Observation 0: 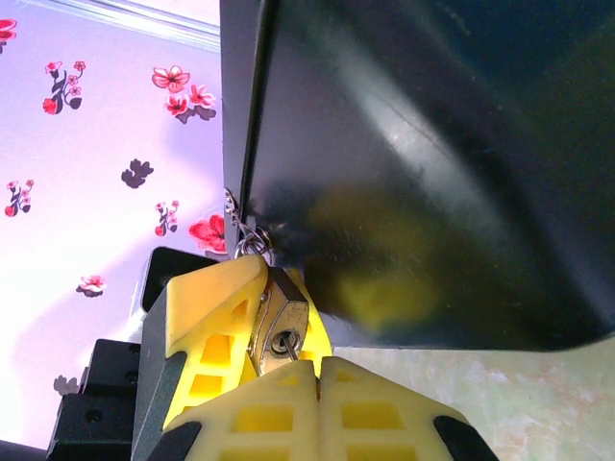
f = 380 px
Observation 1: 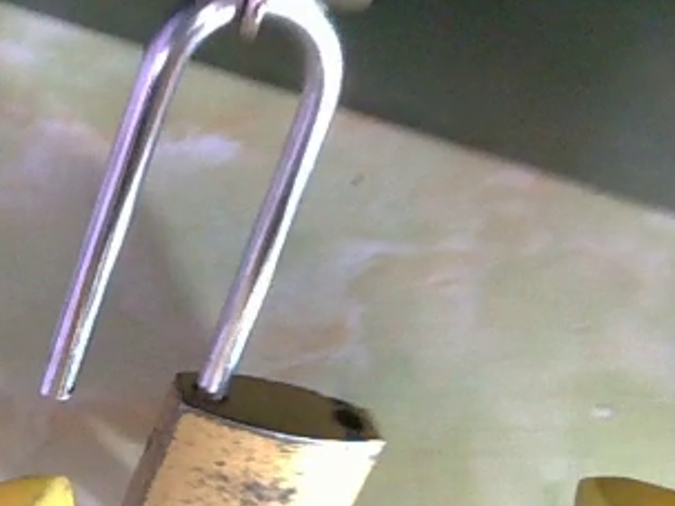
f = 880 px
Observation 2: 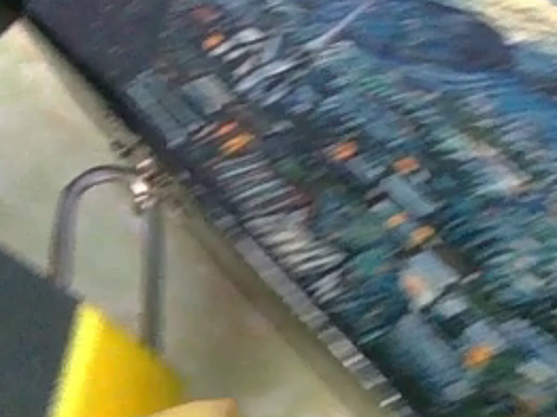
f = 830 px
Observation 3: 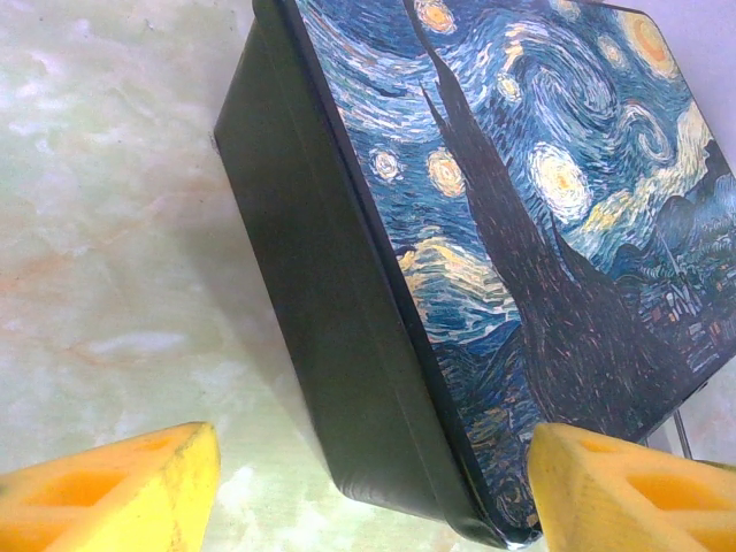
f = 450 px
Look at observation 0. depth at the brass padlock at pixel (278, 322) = 109 millimetres
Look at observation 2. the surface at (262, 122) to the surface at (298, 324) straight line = 47 millimetres
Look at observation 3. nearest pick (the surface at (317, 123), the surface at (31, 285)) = the surface at (317, 123)
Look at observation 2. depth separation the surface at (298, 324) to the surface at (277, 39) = 37 millimetres
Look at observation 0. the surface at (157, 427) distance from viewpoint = 111 millimetres
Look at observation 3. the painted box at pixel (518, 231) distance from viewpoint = 143 millimetres
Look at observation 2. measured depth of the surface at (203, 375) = 247 millimetres
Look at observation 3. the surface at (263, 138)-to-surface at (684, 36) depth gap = 123 millimetres
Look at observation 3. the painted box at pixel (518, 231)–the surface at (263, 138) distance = 91 millimetres
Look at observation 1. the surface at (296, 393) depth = 125 millimetres
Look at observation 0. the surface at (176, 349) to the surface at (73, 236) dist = 645 millimetres
